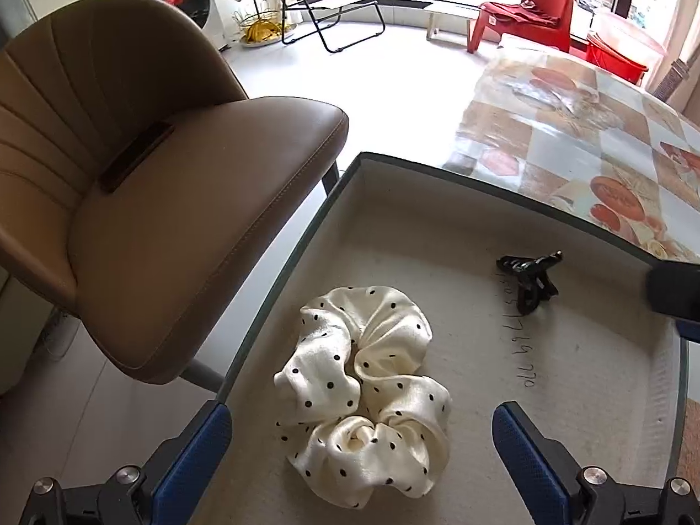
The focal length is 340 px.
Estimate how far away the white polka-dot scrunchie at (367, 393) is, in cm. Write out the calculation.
True size ~ 6.5 cm
Edge pixels: (287, 399), (449, 394)
Size in pixels = sqrt((449 - 287)**2 + (399 - 394)**2) = 162 px
Depth = focal length * true size / size in pixels = 340 * 6.5 / 162 = 13.6 cm
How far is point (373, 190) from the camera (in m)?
0.193
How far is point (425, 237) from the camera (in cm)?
18.9
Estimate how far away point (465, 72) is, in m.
1.235
